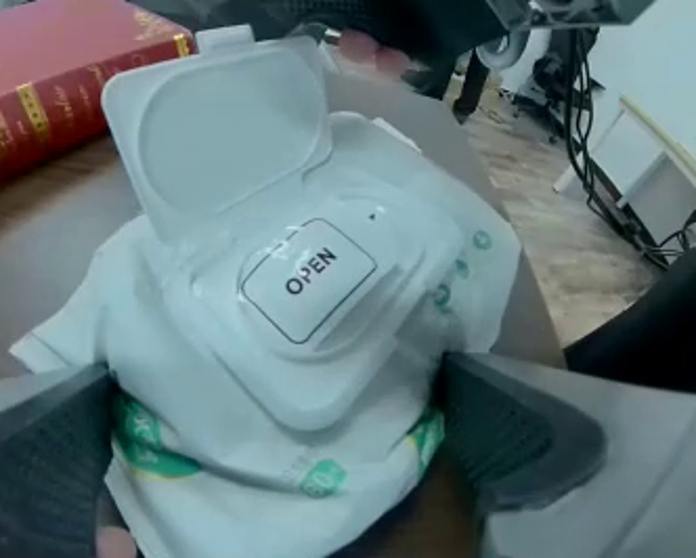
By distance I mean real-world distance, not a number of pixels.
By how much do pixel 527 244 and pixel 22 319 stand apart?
5.972ft

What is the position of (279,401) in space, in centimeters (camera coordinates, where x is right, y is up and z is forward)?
(-1.6, -3.2, 8.0)

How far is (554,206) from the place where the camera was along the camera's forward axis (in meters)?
1.918

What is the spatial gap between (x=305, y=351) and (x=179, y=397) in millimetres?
35

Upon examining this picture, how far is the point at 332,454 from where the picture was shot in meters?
0.081

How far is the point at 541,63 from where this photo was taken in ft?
7.964

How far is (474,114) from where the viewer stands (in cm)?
232.2

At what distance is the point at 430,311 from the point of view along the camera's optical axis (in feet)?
0.359

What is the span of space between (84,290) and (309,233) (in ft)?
0.255

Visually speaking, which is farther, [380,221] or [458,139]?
[458,139]

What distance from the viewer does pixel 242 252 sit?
0.097 meters

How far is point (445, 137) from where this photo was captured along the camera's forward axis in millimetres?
261

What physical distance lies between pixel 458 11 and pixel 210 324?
0.555 ft

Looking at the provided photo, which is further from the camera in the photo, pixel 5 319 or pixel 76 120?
pixel 76 120

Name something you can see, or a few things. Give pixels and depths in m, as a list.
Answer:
- white wet wipes pack (378, 231): 0.115 m

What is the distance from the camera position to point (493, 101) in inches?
105.66

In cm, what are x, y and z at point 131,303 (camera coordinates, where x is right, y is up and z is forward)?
(-6.2, -1.0, 8.0)

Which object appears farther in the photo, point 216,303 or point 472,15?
point 472,15
